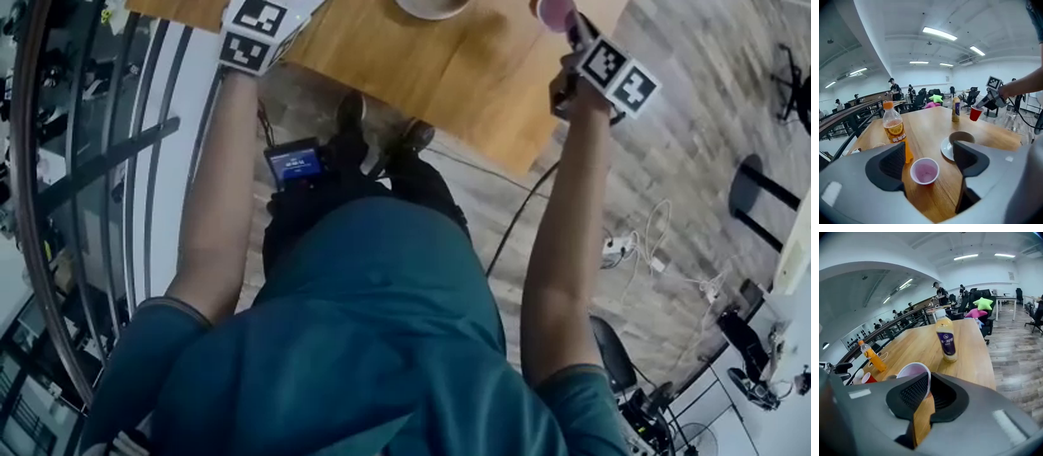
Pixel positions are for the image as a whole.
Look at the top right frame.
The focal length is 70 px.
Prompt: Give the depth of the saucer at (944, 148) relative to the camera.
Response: Close to 0.9 ft.

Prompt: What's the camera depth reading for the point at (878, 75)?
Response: 13.3 ft.

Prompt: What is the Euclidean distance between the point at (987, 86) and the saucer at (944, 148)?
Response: Roughly 1.2 ft.

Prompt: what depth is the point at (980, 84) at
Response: Roughly 14.0 ft from the viewpoint.

